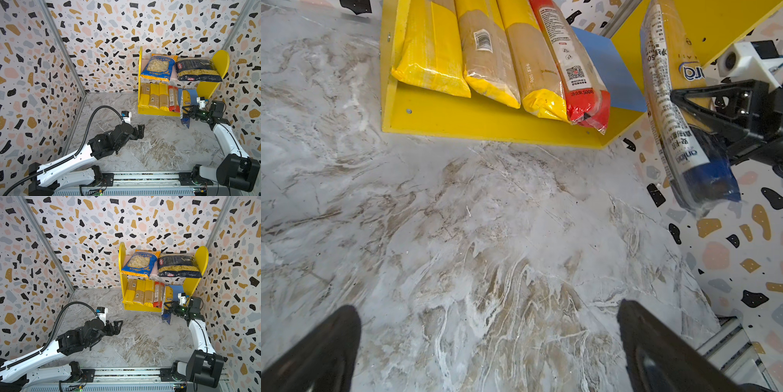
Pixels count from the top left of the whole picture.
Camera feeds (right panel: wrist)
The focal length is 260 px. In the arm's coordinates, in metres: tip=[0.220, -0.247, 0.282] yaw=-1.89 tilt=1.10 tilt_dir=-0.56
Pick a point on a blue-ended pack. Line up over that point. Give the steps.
Blue-ended pack: pixel (663, 59)
Spot straight below the gripper: (389, 347)
Error right in the image ≈ 0.235 m
Error up in the image ≈ 0.273 m
Image right, in the arm's axes = (cos(yaw), sin(yaw)) = (cos(-1.89), sin(-1.89)) = (-0.314, -0.949)
Image up, in the arm's axes = (-sin(yaw), cos(yaw)) = (0.949, -0.314)
Move = error right × image right + error up × image up = 0.235 × (-0.314, -0.949) + 0.273 × (0.949, -0.314) = (0.185, -0.309) m
New position = tip + move = (0.220, -0.247) + (0.185, -0.309) = (0.405, -0.556) m
Length of the move = √(0.185² + (-0.309)²) = 0.360 m
Lined up to begin with (within 0.02 m)? 0.360 ≥ 0.02, so no
